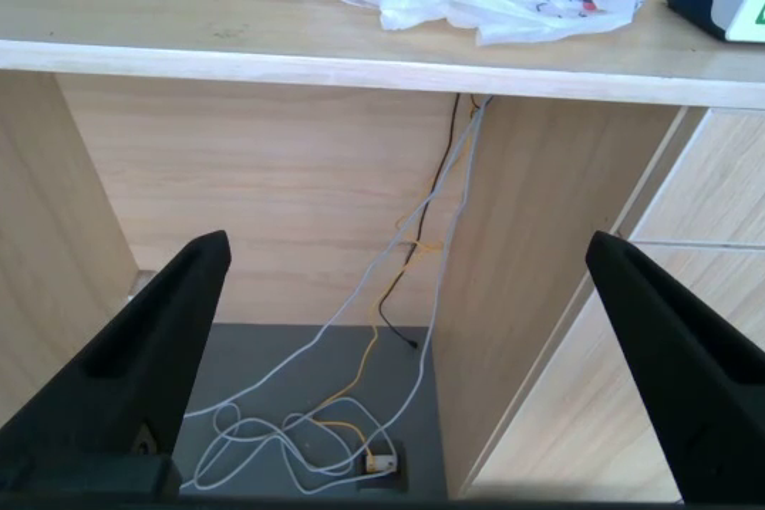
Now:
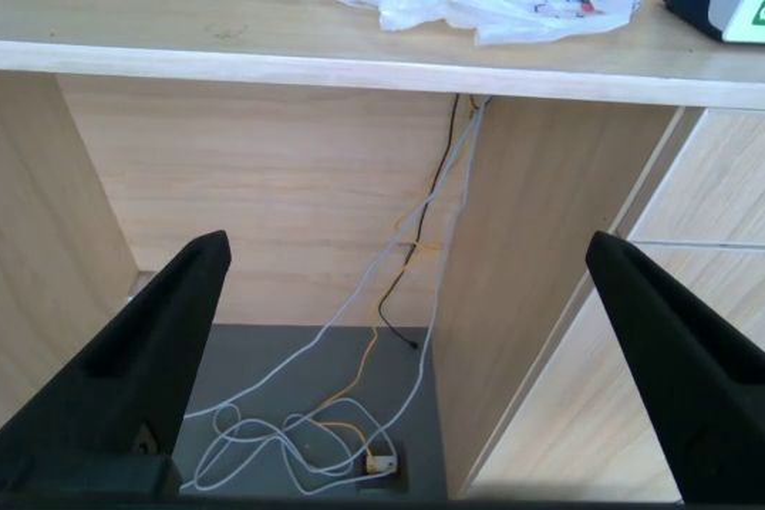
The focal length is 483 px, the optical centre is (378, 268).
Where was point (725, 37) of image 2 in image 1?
[728, 36]
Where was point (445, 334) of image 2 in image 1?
[445, 334]
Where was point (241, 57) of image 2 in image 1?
[240, 56]
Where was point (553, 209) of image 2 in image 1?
[554, 209]
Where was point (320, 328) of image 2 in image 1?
[320, 328]
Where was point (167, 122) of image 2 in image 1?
[166, 121]
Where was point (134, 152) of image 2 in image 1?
[134, 151]
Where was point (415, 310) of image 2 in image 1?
[416, 309]
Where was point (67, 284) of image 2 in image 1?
[67, 284]
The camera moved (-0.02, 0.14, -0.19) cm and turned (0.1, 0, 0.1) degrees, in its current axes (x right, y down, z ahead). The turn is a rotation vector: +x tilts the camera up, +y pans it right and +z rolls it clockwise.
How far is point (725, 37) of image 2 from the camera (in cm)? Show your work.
Match in image 1: (728, 36)
Lens distortion: small
Corrected for the turn = (728, 36) rotated by (-0.1, 0, -0.1) degrees = (727, 36)
Disparity in x = 727 - 725 = 2 px, too small to triangulate
Depth by eye ~ 36.0 cm
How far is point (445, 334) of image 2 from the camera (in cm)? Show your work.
Match in image 1: (445, 334)
Lens distortion: small
Corrected for the turn = (445, 334) rotated by (-0.1, 0, -0.1) degrees = (445, 335)
Disparity in y = 335 - 334 = 1 px, too small to triangulate
Depth by eye ~ 112.0 cm
